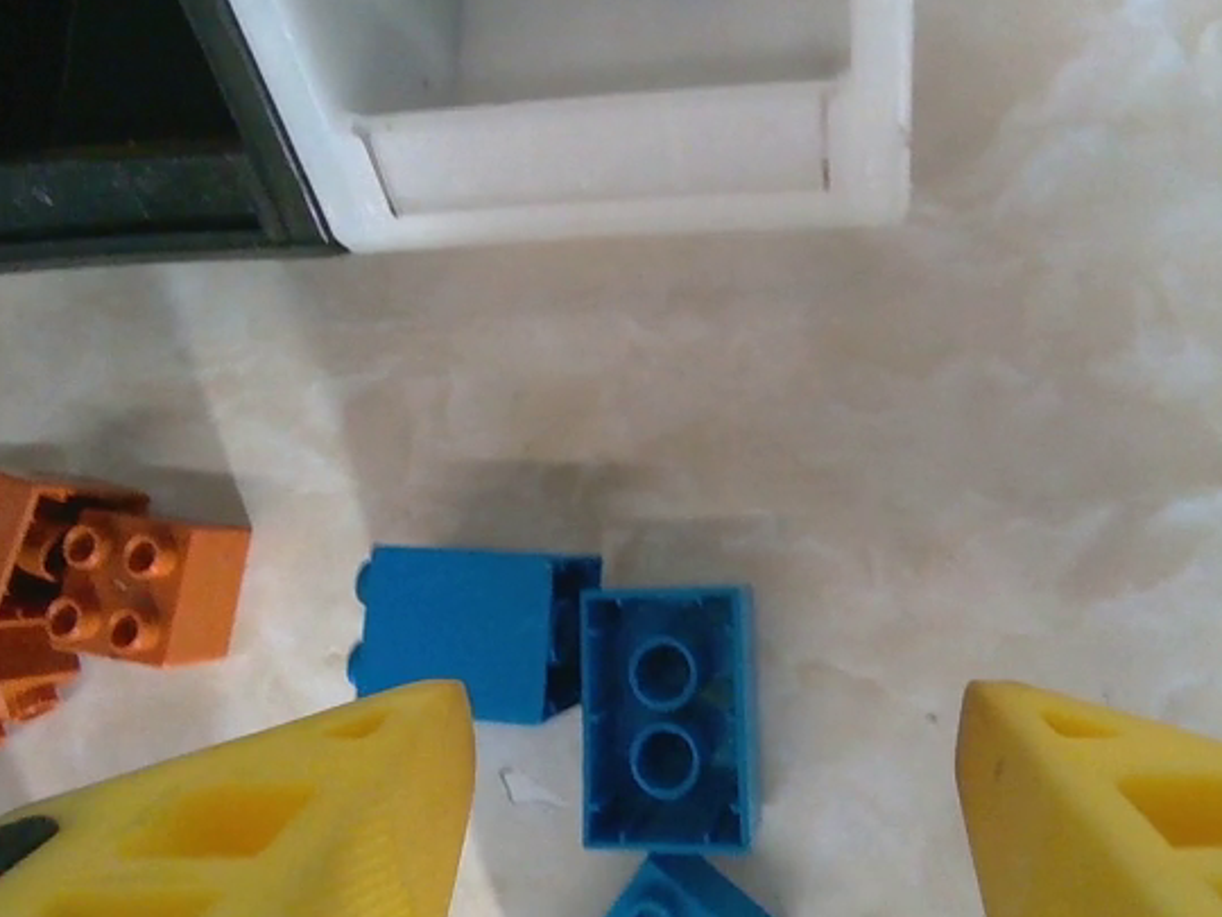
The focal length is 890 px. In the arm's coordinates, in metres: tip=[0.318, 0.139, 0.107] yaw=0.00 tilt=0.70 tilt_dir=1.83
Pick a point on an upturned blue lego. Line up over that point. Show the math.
Upturned blue lego: pixel (666, 716)
Spot straight below the gripper: (811, 656)
Gap right in the picture ≈ -0.026 m
Gap up in the picture ≈ -0.010 m
Picture right, in the arm's axes = (cos(yaw), sin(yaw)) = (cos(0.00), sin(0.00)) = (1.000, 0.000)
Picture up, in the arm's axes = (-sin(yaw), cos(yaw)) = (0.000, 1.000)
Move = gap right · picture right + gap up · picture up = -0.026 · (1.000, 0.000) + (-0.010) · (0.000, 1.000) = (-0.026, -0.010) m
New position = tip + move = (0.318, 0.139) + (-0.026, -0.010) = (0.292, 0.129) m
Length of the move = √((-0.026)² + (-0.010)²) = 0.028 m
Lined up already (within 0.02 m)? 0.028 ≥ 0.02, so no
